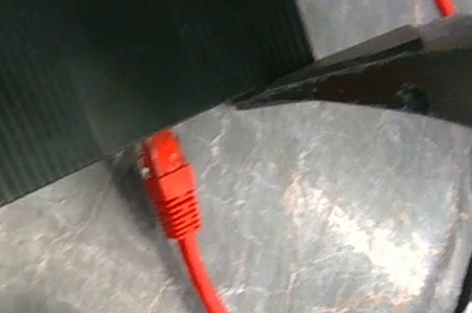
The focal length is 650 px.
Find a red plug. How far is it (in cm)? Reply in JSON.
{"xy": [166, 170], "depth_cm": 19.5}
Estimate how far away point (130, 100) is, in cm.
17.0
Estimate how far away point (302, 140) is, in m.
0.252
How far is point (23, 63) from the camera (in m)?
0.153
